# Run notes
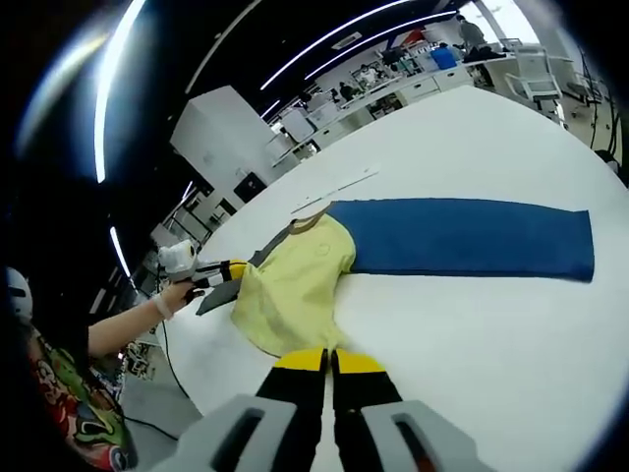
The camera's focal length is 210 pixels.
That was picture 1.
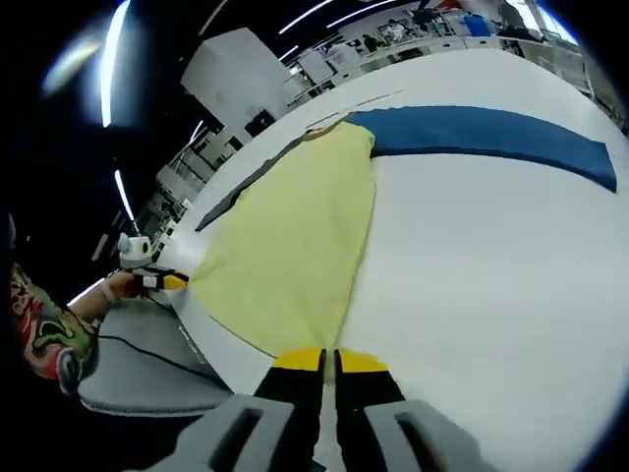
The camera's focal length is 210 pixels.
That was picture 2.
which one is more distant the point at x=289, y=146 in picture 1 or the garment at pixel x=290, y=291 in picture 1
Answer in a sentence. Of the two, the point at x=289, y=146 in picture 1 and the garment at pixel x=290, y=291 in picture 1, the farther is the point at x=289, y=146 in picture 1.
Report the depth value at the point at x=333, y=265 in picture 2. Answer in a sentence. The distance between the lens and the point at x=333, y=265 in picture 2 is 0.158 meters.
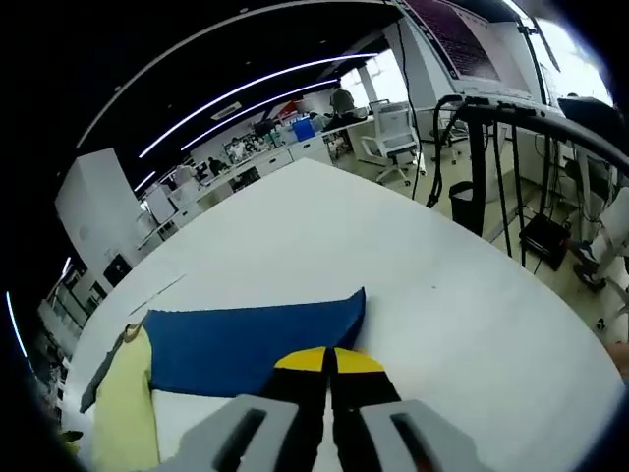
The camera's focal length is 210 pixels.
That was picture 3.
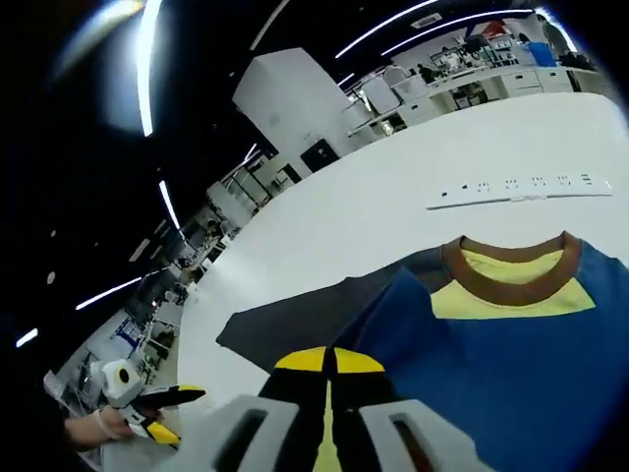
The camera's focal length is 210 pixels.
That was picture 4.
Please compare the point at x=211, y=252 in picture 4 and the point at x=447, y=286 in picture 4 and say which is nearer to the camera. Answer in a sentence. Between the point at x=211, y=252 in picture 4 and the point at x=447, y=286 in picture 4, the lens is nearest to the point at x=447, y=286 in picture 4.
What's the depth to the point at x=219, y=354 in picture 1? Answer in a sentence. Judging by eye, the point at x=219, y=354 in picture 1 is 0.341 meters from the camera.
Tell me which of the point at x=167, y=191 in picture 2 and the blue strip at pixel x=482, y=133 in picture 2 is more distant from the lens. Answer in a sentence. Of the point at x=167, y=191 in picture 2 and the blue strip at pixel x=482, y=133 in picture 2, the camera is farther from the point at x=167, y=191 in picture 2.
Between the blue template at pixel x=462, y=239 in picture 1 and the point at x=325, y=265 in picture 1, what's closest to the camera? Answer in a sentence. The blue template at pixel x=462, y=239 in picture 1 and the point at x=325, y=265 in picture 1 differ in depth, and the closer of them is the blue template at pixel x=462, y=239 in picture 1.
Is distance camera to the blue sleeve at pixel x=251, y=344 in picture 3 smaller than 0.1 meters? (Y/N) N
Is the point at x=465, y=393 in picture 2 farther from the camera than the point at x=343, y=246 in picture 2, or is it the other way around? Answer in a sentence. Of the two, the point at x=465, y=393 in picture 2 and the point at x=343, y=246 in picture 2, the farther is the point at x=343, y=246 in picture 2.
